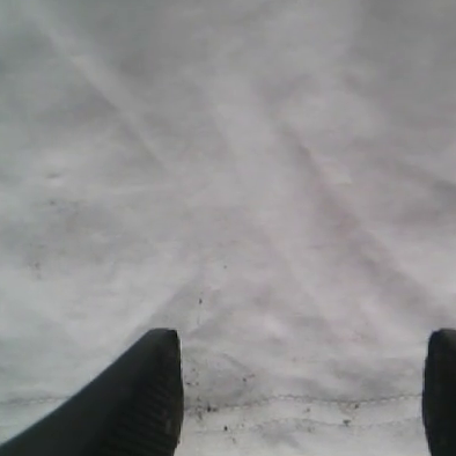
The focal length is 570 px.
Query: Depth reading at the white cloth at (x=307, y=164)? (in centimeters) A rough figure will do. Say it as you would aloud.
Result: fifteen centimetres
Query: Would the tool's pointing direction hit within 2 centimetres of the white cloth? True or false?
Result: false
